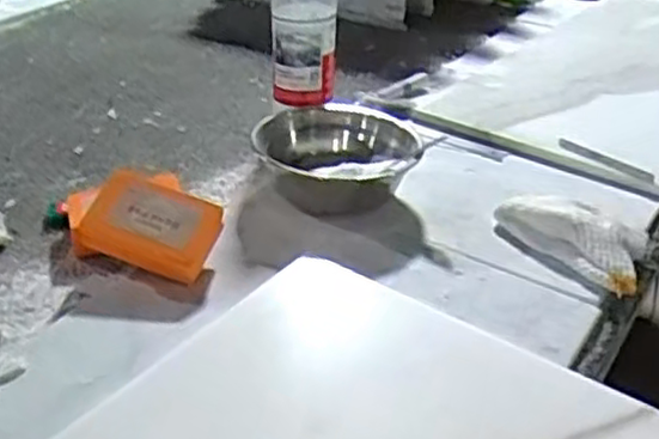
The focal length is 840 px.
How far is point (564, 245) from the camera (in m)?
0.65
